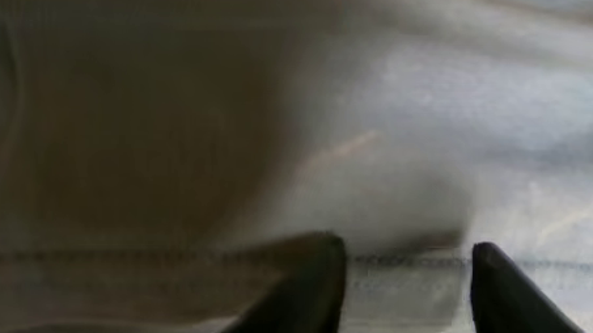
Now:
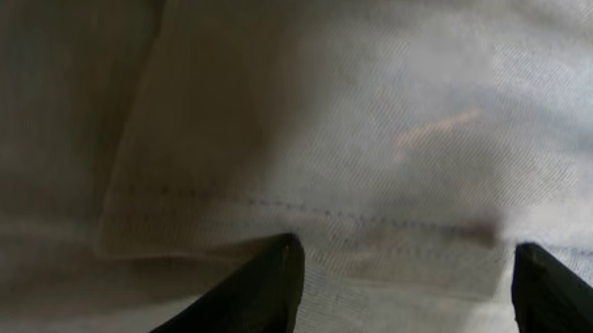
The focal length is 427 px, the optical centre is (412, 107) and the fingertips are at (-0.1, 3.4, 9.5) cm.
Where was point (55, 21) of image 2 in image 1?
out of view
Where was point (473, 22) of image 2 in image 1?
[355, 44]
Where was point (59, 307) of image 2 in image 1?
out of view
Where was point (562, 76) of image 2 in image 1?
[463, 85]
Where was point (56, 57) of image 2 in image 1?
out of view
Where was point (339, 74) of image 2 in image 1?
[222, 108]
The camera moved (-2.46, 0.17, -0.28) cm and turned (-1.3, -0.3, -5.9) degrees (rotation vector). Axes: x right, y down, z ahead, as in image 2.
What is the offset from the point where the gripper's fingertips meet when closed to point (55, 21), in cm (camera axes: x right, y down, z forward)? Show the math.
Same point in image 1: out of view, so can't triangulate
Depth by eye ≈ 8.0 cm
Right of the camera = (x - centre x) × depth / focal length = (55 - 412) × 8.0 / 427 = -6.7 cm
Down from the camera = (y - centre y) × depth / focal length = (21 - 107) × 8.0 / 427 = -1.6 cm
Offset = (right, down, depth) - fingertips = (-6.7, -1.6, 8.0) - (-0.1, 3.4, 9.5) = (-6.6, -5.0, -1.5) cm
Between the fingers? no
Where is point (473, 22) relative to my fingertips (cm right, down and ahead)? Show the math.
Same point in image 1: (355, 44)
Lens distortion: small
Without the rotation = (355, 44) rotated by (1.3, 0.3, 5.9) degrees = (364, 29)
Disparity in x = 364 - 473 = -109 px
Pixels from centre = 364 - 412 = -48 px
Depth = (focal length × move right - pixels from centre × move ahead) / disparity = (427 × (-2.46) - (-48) × (-0.28)) / (-109) = (-1050.42 - 13.44) / (-109) = -1063.86 / (-109) = 9.8 cm
Right of the camera = (x - centre x) × depth / focal length = (473 - 412) × 9.8 / 427 = 1.4 cm
Down from the camera = (y - centre y) × depth / focal length = (22 - 107) × 9.8 / 427 = -2.0 cm
Offset = (right, down, depth) - fingertips = (1.4, -2.0, 9.8) - (-0.1, 3.4, 9.5) = (1.5, -5.4, 0.3) cm
Between the fingers? no
